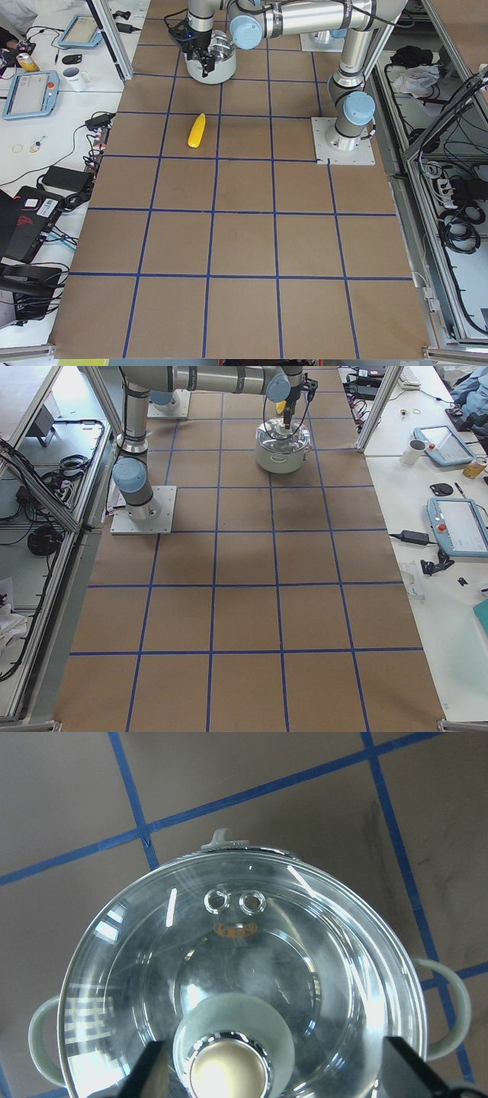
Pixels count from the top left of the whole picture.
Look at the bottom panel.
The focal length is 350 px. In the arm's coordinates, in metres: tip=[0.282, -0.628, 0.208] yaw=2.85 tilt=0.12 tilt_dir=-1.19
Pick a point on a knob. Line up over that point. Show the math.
Knob: pixel (229, 1071)
Where the gripper would land: (273, 1024)
Gap right in the image ≈ -0.020 m
Gap up in the image ≈ -0.014 m
Image right, in the arm's axes = (cos(yaw), sin(yaw)) = (cos(2.85), sin(2.85)) = (-0.958, 0.287)
Image up, in the arm's axes = (-sin(yaw), cos(yaw)) = (-0.287, -0.958)
Move = gap right * image right + gap up * image up = -0.020 * (-0.958, 0.287) + (-0.014) * (-0.287, -0.958) = (0.023, 0.008) m
Goal = tip + move = (0.282, -0.628) + (0.023, 0.008) = (0.305, -0.620) m
Length of the move = sqrt(0.023^2 + 0.008^2) = 0.024 m
Lined up before the move (within 0.02 m)? 0.024 >= 0.02, so no
